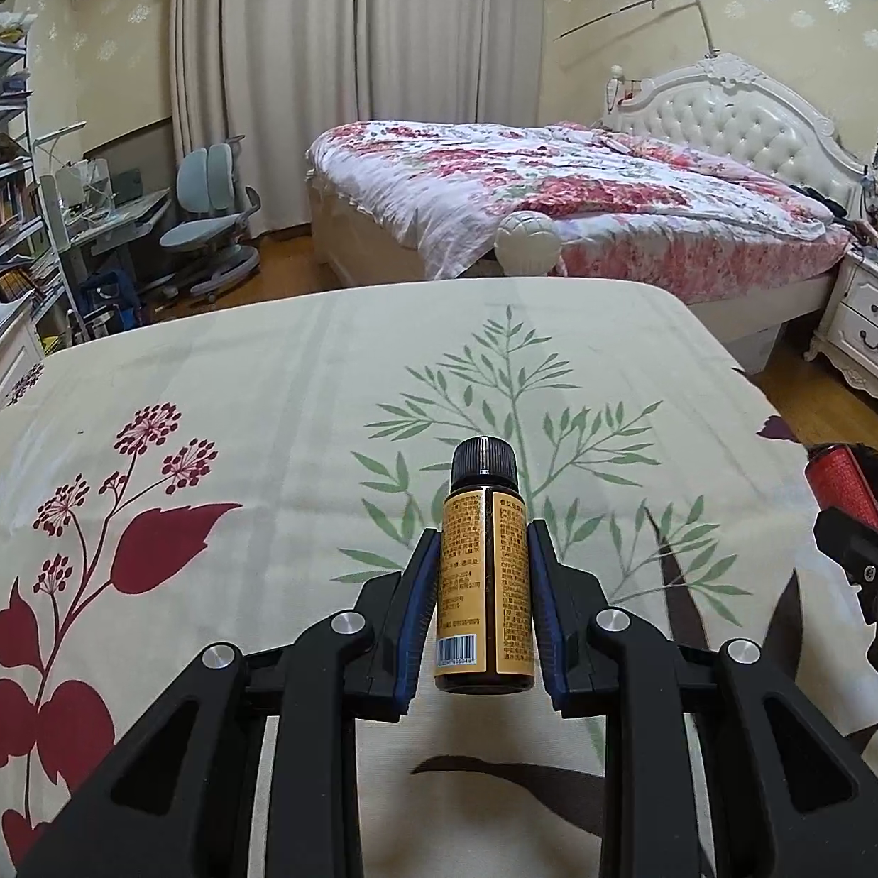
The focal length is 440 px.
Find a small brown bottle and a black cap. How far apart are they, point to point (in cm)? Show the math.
Small brown bottle: at (483, 581), depth ≈ 9.4 cm
Black cap: at (483, 459), depth ≈ 12.1 cm
Gap in the image plane ≈ 2.6 cm
Depth gap = 12.1 − 9.4 = 2.7 cm
Distance = √(gap in the image plane² + depth gap²) = √(2.6² + 2.7²) = 3.7 cm
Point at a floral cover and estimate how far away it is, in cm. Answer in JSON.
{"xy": [699, 226], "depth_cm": 76.0}
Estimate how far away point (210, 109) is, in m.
1.609
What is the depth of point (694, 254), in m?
0.771
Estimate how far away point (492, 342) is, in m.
0.306
